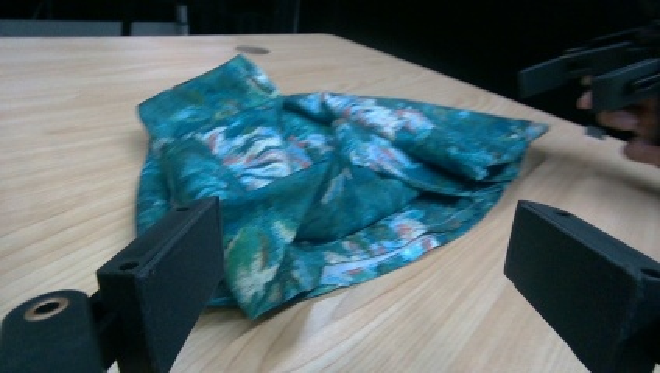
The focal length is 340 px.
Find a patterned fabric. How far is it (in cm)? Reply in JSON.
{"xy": [354, 179], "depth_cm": 20.8}
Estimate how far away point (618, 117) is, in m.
0.281
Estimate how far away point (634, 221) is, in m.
0.262
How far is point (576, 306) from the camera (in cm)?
7.1
